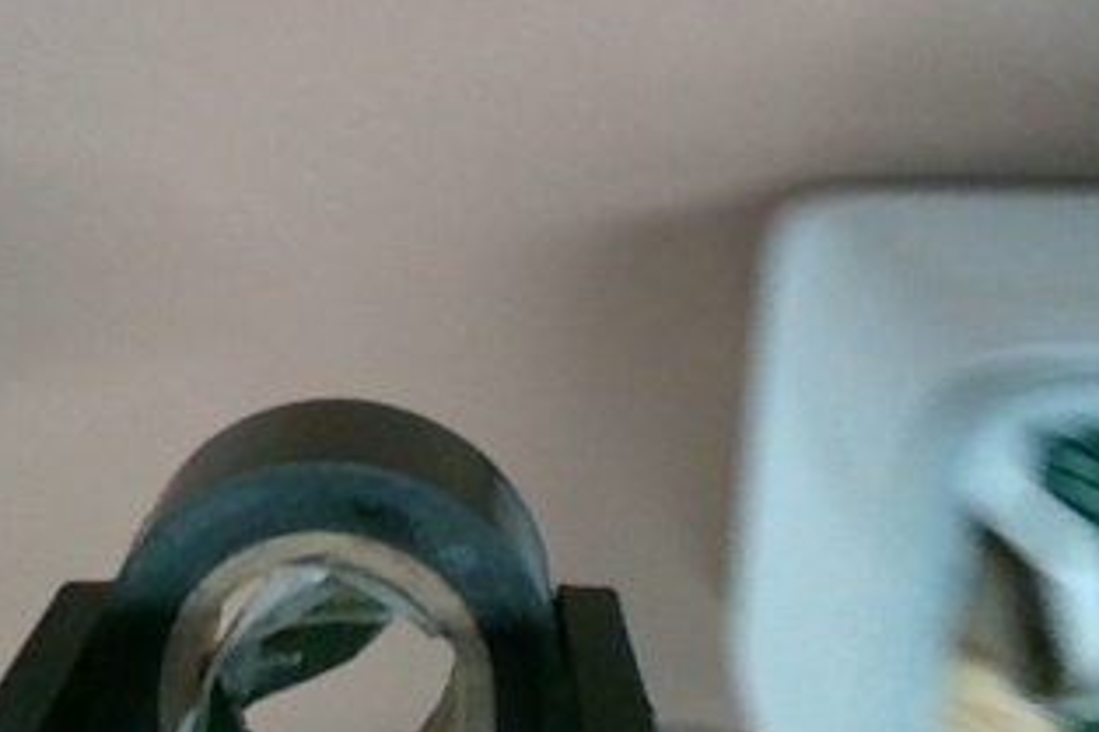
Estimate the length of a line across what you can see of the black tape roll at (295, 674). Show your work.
True size ≈ 4.6 cm
Edge pixels: (106, 674), (554, 674)
Size in pixels = 554 − 106 = 448 px
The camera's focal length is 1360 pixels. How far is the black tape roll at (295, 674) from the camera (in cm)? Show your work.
Depth = focal length × true size / size in pixels = 1360 × 4.6 / 448 = 14.0 cm
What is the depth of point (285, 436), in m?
0.147
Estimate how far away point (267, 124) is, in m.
0.320
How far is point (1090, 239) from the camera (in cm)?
28.0
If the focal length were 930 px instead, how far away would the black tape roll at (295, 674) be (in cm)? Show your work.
Depth = focal length × true size / size in pixels = 930 × 4.6 / 448 = 9.5 cm
